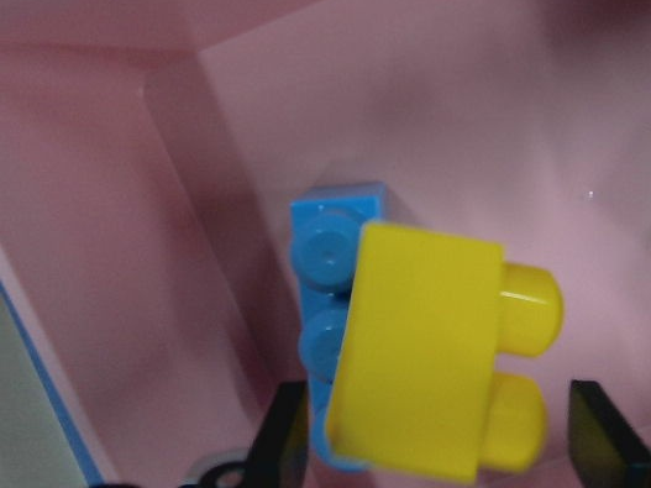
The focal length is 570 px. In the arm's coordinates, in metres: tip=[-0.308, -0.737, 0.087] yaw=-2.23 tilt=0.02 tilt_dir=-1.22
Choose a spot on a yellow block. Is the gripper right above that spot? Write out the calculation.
Yellow block: pixel (421, 404)
Where the gripper would land: (443, 399)
Offset right in the image ≈ -0.007 m
Offset up in the image ≈ 0.007 m
Image right, in the arm's axes = (cos(yaw), sin(yaw)) = (cos(-2.23), sin(-2.23)) = (-0.612, -0.790)
Image up, in the arm's axes = (-sin(yaw), cos(yaw)) = (0.790, -0.612)
Move = offset right × image right + offset up × image up = -0.007 × (-0.612, -0.790) + 0.007 × (0.790, -0.612) = (0.010, 0.001) m
Target = tip + move = (-0.308, -0.737) + (0.010, 0.001) = (-0.298, -0.736) m
Length of the move = √(0.010² + 0.001²) = 0.010 m
Lined up (within 0.02 m)? 0.010 < 0.02, so yes
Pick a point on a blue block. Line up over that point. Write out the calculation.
Blue block: pixel (330, 215)
Where the gripper would land: (443, 399)
Offset right in the image ≈ -0.034 m
Offset up in the image ≈ 0.048 m
Image right, in the arm's axes = (cos(yaw), sin(yaw)) = (cos(-2.23), sin(-2.23)) = (-0.612, -0.790)
Image up, in the arm's axes = (-sin(yaw), cos(yaw)) = (0.790, -0.612)
Move = offset right × image right + offset up × image up = -0.034 × (-0.612, -0.790) + 0.048 × (0.790, -0.612) = (0.059, -0.003) m
Target = tip + move = (-0.308, -0.737) + (0.059, -0.003) = (-0.249, -0.740) m
Length of the move = √(0.059² + (-0.003)²) = 0.059 m
Lined up to begin with (within 0.02 m)? 0.059 ≥ 0.02, so no
